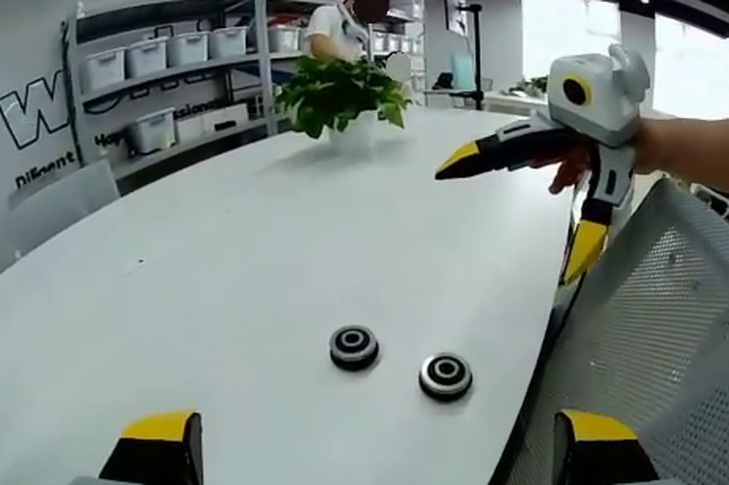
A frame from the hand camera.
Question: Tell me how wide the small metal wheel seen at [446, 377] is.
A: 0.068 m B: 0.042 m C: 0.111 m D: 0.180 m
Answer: B: 0.042 m

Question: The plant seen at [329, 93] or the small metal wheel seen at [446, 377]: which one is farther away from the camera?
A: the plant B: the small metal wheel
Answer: A: the plant

